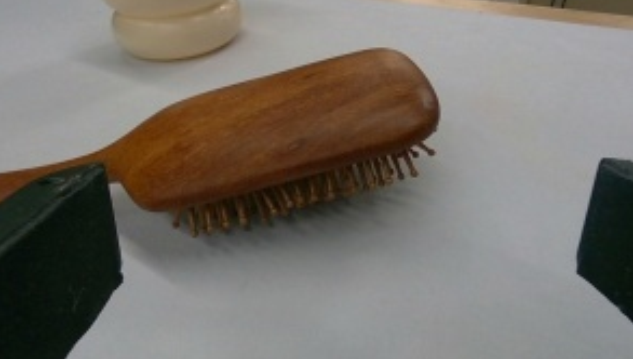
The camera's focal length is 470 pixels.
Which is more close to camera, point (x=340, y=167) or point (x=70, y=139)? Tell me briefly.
The closer one is point (x=340, y=167).

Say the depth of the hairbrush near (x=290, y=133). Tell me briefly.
About 17.4 cm.

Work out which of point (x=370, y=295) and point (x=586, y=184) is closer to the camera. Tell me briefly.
Point (x=370, y=295) is the nearer one.

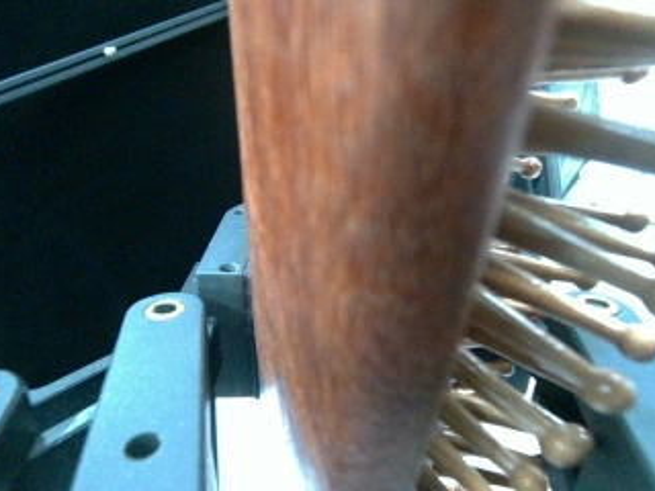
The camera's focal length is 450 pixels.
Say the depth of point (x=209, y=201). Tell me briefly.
About 127.8 cm.

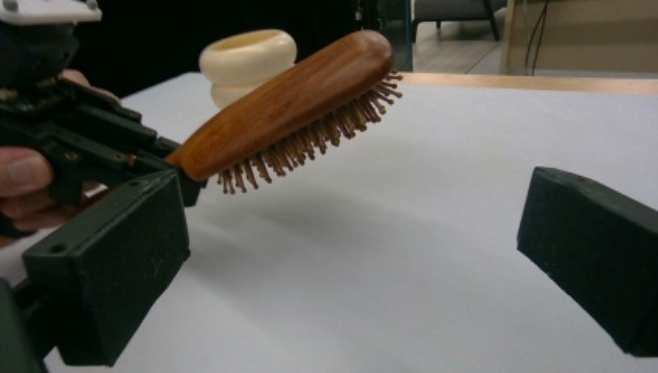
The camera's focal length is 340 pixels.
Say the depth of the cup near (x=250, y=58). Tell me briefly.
About 32.0 cm.

